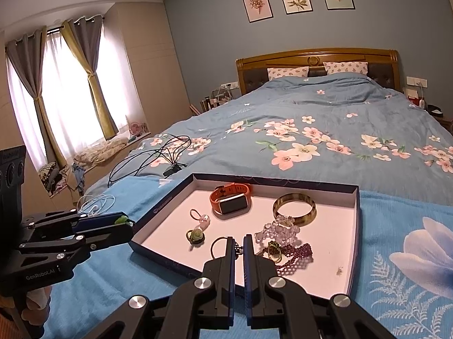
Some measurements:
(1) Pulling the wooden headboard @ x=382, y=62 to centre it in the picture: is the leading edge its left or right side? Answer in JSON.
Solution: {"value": "left"}
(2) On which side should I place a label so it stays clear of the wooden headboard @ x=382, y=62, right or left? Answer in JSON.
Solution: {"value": "left"}
